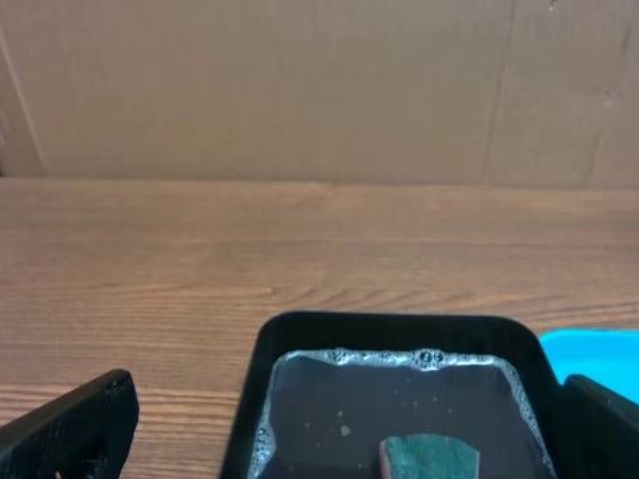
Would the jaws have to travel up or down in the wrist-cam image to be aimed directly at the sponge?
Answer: down
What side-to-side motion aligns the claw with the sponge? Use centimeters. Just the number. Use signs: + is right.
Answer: 4
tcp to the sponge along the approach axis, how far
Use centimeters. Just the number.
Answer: 8
